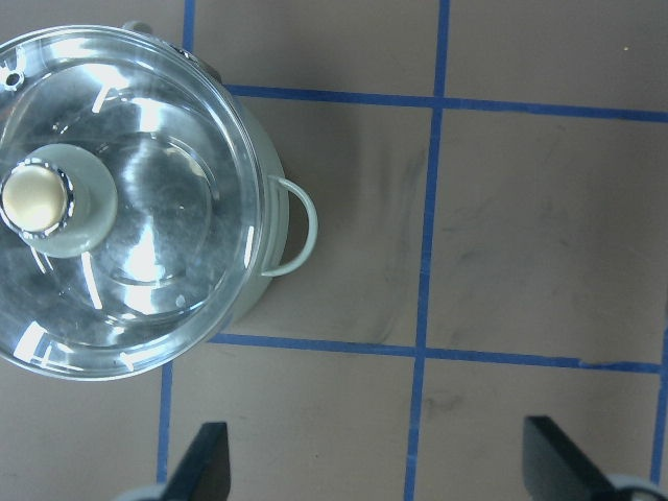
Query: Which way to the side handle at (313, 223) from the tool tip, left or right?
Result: Left.
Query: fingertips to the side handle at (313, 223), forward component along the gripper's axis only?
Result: Roughly 20.2 centimetres.
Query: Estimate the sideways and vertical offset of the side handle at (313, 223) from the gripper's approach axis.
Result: 3.0 centimetres left, 6.0 centimetres up.
